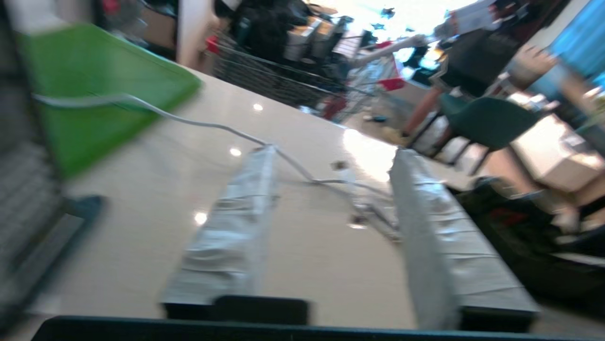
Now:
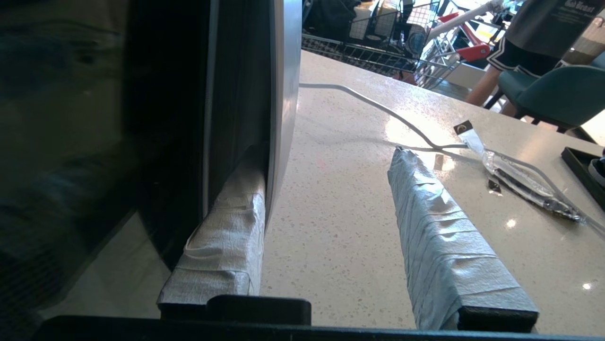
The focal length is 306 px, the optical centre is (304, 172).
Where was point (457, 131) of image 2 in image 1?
[337, 168]
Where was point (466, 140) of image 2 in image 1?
[343, 177]
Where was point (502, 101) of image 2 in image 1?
[439, 120]
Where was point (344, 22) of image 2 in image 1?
[277, 45]
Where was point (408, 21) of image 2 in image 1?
[336, 50]
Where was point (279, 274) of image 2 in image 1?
[122, 304]
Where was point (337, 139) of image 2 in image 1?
[223, 173]
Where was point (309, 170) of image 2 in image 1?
[186, 204]
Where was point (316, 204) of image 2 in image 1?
[181, 238]
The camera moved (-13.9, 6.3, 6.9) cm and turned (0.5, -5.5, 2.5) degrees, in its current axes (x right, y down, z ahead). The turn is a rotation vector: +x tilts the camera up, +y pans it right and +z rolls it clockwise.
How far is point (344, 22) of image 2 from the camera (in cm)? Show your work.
In image 1: (277, 45)
Lens distortion: small
Without the rotation = (277, 45) rotated by (-0.5, 5.5, -2.5) degrees = (301, 49)
Disparity in x = 301 - 344 = -43 px
Pixels from centre = 301 - 304 = -3 px
Depth = (focal length * move right - pixels from centre * move ahead) / disparity = (306 * (-13.9) - (-3) * 6.9) / (-43) = (-4253.4 - (-20.7)) / (-43) = -4232.7 / (-43) = 98.4 cm
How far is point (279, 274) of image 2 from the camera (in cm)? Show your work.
In image 1: (122, 304)
Lens distortion: small
Without the rotation = (122, 304) rotated by (-0.5, 5.5, -2.5) degrees = (165, 307)
Disparity in x = 165 - 279 = -114 px
Pixels from centre = 165 - 304 = -139 px
Depth = (focal length * move right - pixels from centre * move ahead) / disparity = (306 * (-13.9) - (-139) * 6.9) / (-114) = (-4253.4 - (-959.1)) / (-114) = -3294.3 / (-114) = 28.9 cm
